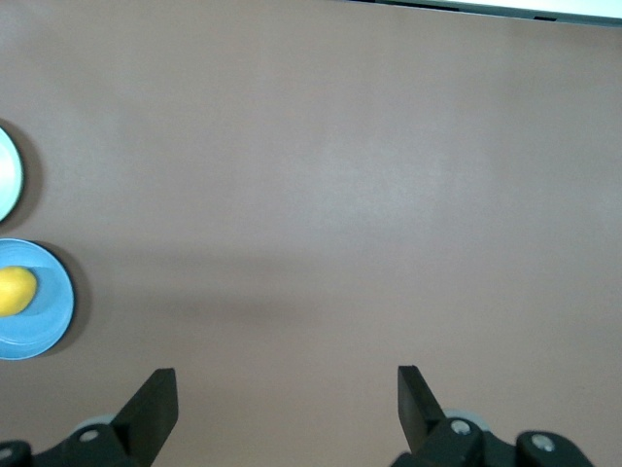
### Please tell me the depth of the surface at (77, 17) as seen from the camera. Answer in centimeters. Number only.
61.2

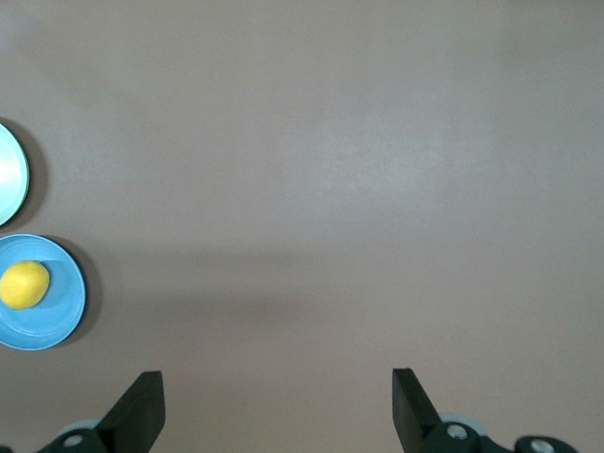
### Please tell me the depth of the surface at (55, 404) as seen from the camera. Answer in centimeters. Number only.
69.3

